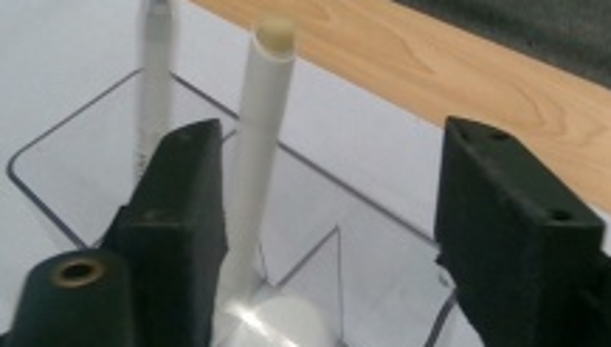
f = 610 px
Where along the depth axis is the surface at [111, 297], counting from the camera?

6.4 cm

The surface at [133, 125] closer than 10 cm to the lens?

no

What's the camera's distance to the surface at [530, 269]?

7.7 cm

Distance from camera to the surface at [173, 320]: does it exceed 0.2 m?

no

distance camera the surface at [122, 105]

20.4 cm

